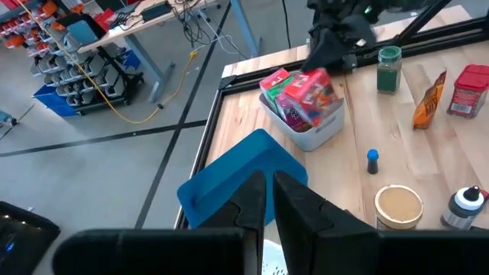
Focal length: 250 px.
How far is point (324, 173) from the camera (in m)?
0.537
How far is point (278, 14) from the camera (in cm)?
296.9
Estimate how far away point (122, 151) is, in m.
2.404
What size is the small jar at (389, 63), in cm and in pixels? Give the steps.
True size ≈ 11.3 cm
Opposite edges: (387, 93), (391, 46)
Apparent size = √((391 - 387)² + (93 - 46)²) = 47 px
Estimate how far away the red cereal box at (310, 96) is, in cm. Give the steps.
True size ≈ 8.7 cm
Opposite edges: (297, 110), (329, 78)
Apparent size = √((329 - 297)² + (110 - 78)²) = 45 px
Depth = focal length · true size / apparent size = 250 · 8.7 / 45 = 48.3 cm
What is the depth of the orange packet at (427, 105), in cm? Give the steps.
True size ≈ 12.2 cm
Opposite edges: (417, 128), (443, 72)
Apparent size = √((443 - 417)² + (128 - 72)²) = 62 px
Depth = focal length · true size / apparent size = 250 · 12.2 / 62 = 49.2 cm
